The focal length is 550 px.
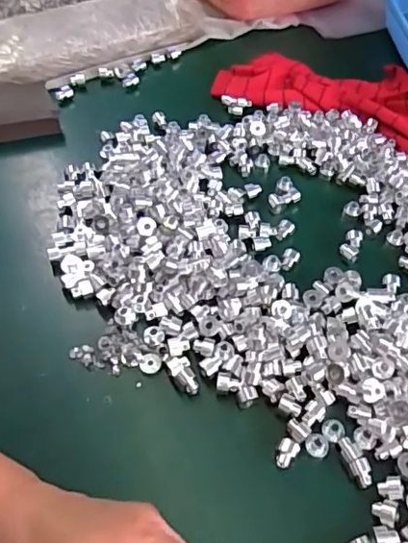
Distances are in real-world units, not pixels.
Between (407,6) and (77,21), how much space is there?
475mm

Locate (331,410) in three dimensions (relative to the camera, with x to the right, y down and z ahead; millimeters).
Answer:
(98, 105, 431)

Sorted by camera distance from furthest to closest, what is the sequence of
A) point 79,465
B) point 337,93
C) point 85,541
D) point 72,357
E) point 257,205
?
point 337,93
point 257,205
point 72,357
point 79,465
point 85,541

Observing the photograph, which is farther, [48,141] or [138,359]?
[48,141]

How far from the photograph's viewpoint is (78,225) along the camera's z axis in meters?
0.522

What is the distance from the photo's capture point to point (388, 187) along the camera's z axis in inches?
21.85

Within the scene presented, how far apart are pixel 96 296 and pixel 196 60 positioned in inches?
15.03

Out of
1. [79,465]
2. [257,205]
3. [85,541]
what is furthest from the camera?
[257,205]

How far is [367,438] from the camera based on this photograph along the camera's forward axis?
41.4cm

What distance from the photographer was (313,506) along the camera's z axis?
0.401 meters

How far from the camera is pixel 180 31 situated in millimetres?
693

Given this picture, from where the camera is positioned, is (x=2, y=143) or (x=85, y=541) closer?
(x=85, y=541)

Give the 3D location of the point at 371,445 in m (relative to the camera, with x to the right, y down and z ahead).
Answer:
(0.124, 0.126, 0.413)

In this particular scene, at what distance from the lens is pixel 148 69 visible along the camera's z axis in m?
0.683

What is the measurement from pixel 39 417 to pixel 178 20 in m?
0.510

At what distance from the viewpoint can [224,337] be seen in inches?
18.16

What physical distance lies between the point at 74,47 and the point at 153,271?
12.86 inches

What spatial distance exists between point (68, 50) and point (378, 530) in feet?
1.881

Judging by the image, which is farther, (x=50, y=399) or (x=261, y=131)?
(x=261, y=131)

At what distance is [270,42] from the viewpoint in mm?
758

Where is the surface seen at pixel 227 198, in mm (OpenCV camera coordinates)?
(24, -74, 548)

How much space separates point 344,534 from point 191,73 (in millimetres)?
546

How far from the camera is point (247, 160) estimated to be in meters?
0.585
